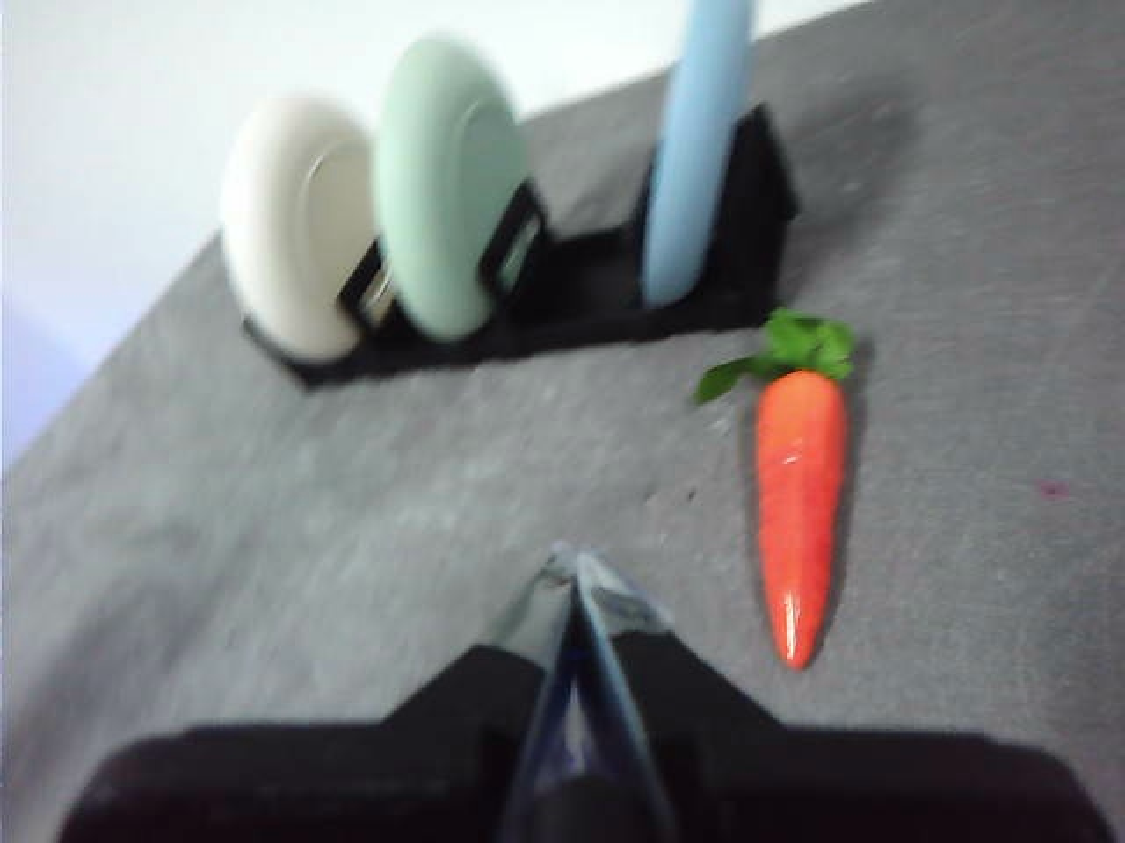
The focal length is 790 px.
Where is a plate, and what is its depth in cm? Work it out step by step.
Location: (450, 158)
Endpoints: (431, 338), (465, 49)
Span in the image = √((465 - 431)² + (338 - 49)²) = 291 px
True span ≈ 17.6 cm
Depth = focal length × true span / span in the image = 790 × 17.6 / 291 = 47.8 cm
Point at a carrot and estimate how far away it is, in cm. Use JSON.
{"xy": [802, 413], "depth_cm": 36.6}
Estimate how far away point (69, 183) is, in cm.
101.1
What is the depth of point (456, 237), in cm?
47.3
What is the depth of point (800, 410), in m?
0.37
